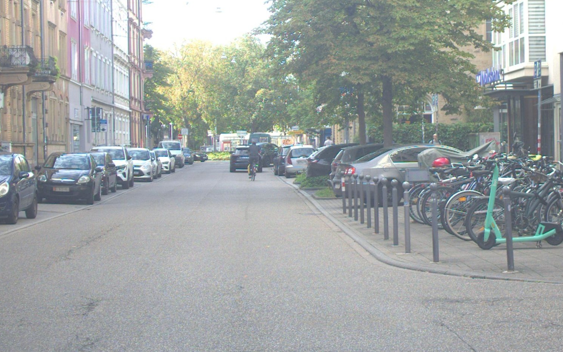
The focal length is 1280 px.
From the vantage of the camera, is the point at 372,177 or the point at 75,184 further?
the point at 75,184

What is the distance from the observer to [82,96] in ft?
224

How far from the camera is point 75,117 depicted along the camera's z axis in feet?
215

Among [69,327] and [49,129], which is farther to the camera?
[49,129]

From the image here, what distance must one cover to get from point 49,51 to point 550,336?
166 feet

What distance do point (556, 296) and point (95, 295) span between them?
15.1 feet

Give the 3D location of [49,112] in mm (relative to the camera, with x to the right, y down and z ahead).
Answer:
(-10583, -2877, 58659)

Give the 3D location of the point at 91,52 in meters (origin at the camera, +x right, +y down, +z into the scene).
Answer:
(-10.68, -6.87, 71.90)

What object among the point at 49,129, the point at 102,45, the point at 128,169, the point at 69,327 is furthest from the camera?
the point at 102,45

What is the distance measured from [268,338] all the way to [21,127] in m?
42.0

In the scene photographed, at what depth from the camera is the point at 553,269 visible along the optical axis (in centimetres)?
1437

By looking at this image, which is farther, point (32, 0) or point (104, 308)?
point (32, 0)

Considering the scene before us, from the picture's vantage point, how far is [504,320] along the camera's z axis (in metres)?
10.6

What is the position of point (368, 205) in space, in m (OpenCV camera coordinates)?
(1.74, 0.59, 25.77)

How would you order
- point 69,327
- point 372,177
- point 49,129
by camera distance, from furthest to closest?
point 49,129
point 372,177
point 69,327

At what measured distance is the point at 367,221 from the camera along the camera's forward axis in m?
24.7

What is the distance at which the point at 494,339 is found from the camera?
9.55 m

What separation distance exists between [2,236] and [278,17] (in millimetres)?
15033

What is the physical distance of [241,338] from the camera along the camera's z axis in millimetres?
9833

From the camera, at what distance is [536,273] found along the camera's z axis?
1412 cm

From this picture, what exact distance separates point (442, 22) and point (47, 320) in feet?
81.7

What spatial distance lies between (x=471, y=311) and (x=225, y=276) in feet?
14.1

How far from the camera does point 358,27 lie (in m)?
35.6
